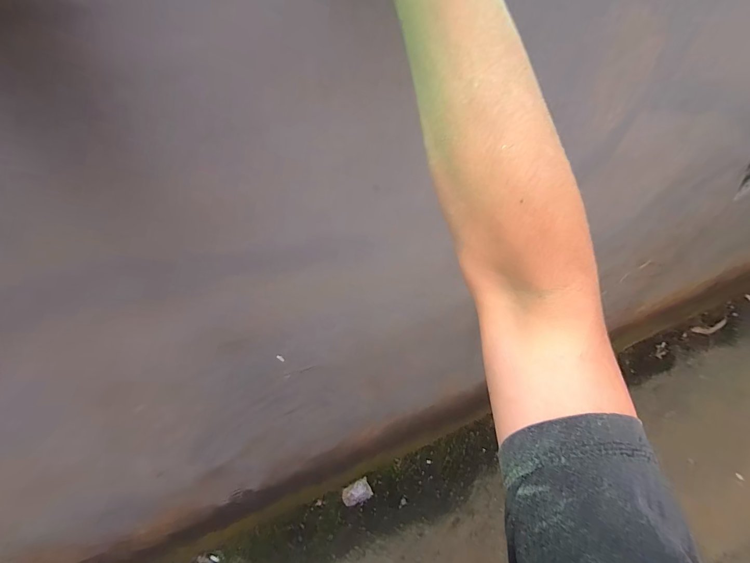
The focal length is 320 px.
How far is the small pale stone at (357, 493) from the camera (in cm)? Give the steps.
Endpoints: (342, 500), (370, 486)
True size ≈ 12.7 cm
Apparent size = √((370 - 342)² + (500 - 486)²) = 31 px
Depth = focal length × true size / apparent size = 320 × 12.7 / 31 = 131.1 cm
